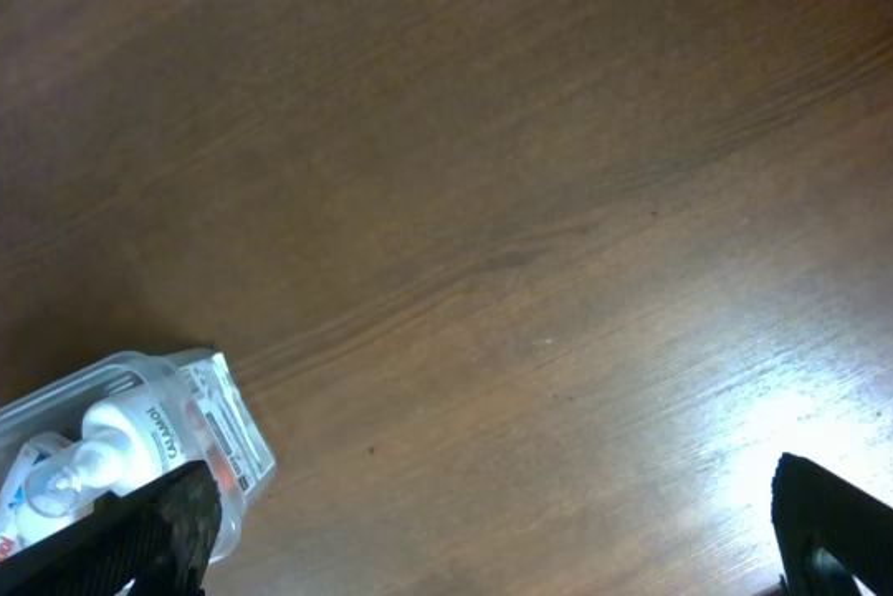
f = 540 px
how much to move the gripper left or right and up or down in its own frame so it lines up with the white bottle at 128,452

left 198 mm, down 136 mm

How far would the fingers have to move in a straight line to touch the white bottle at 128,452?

about 292 mm

